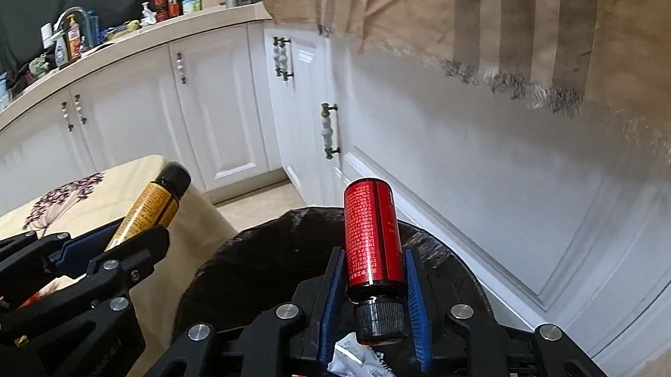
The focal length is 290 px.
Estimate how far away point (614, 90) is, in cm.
11.8
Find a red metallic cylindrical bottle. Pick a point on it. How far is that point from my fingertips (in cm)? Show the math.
Where the fingertips would meet: pixel (379, 264), depth ≈ 12.9 cm
Red metallic cylindrical bottle: pixel (374, 245), depth ≈ 11.1 cm
Ahead = object depth - fingertip depth = 11.1 - 12.9 = -1.8 cm
Right of the fingertips ≈ -0.2 cm
Down from the fingertips ≈ -1.3 cm
Straight-line distance = √(ahead² + right² + down²) = √((-1.8)² + (-0.2)² + (-1.3)²) = 2.2 cm
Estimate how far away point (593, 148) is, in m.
0.172
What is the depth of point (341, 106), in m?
0.520
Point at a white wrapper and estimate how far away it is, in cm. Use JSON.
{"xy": [355, 360], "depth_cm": 25.6}
